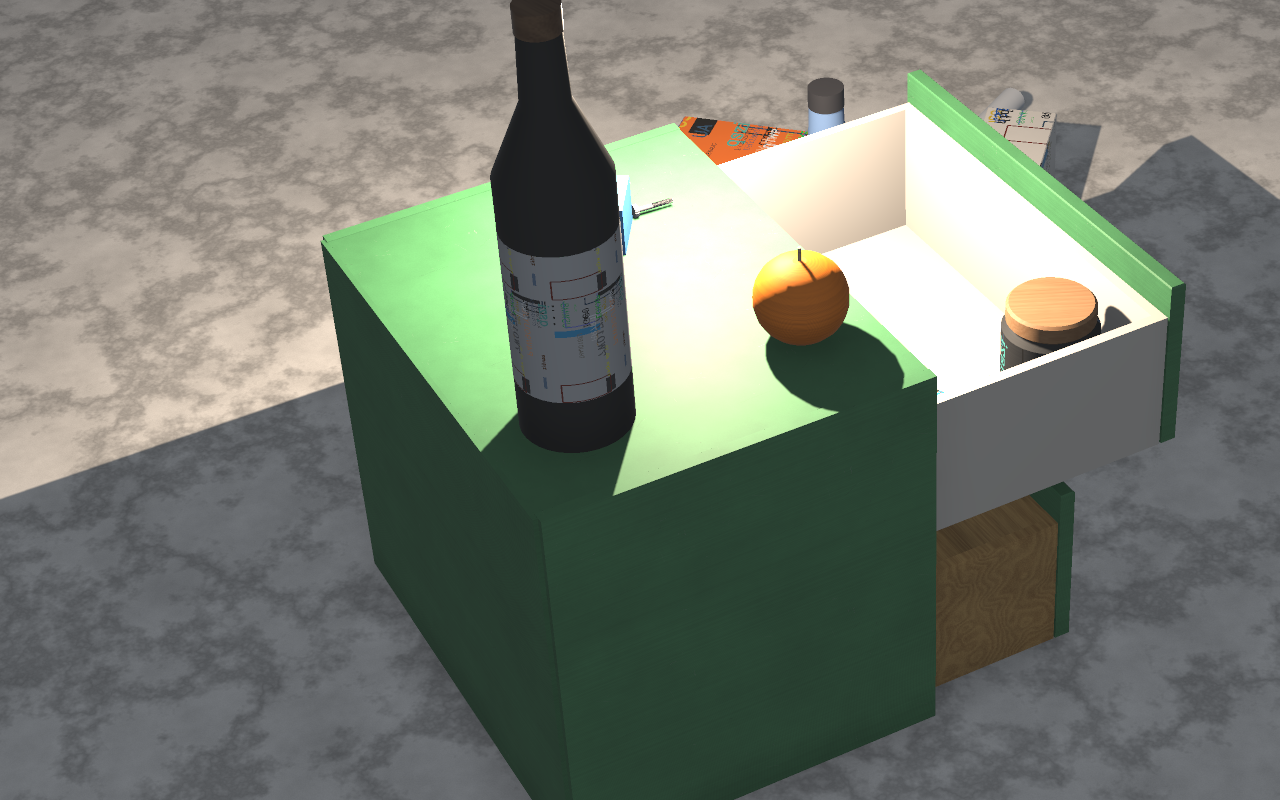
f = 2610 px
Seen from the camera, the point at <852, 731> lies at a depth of 1.85 m.
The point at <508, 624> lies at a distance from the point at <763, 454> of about 0.22 m.
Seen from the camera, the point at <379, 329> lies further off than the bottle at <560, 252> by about 0.23 m.
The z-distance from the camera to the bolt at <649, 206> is 1.87 m.
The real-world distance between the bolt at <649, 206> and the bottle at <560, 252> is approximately 0.31 m.
